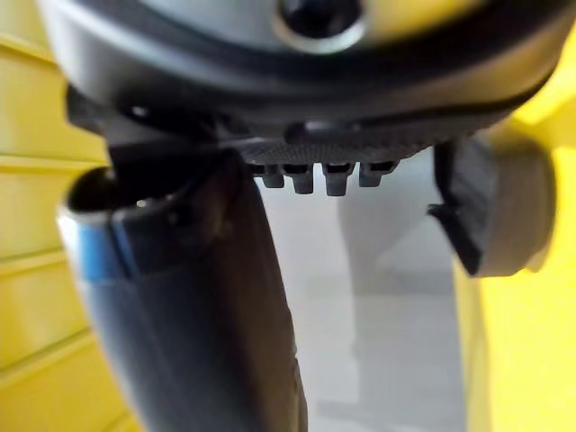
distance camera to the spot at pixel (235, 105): 4.6 cm
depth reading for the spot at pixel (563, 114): 14.2 cm
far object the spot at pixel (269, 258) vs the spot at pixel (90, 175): The spot at pixel (269, 258)
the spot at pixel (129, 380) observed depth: 5.1 cm
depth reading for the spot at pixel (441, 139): 6.2 cm
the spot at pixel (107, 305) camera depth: 4.4 cm
